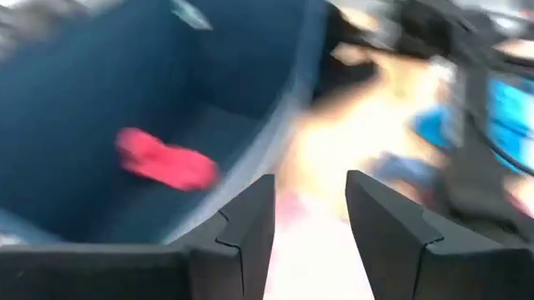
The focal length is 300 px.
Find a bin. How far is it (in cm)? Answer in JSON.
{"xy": [70, 134], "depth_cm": 37.0}
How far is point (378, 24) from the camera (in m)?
0.78
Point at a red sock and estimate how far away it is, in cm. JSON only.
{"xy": [167, 160], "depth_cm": 49.2}
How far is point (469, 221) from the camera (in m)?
0.29
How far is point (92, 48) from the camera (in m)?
0.38
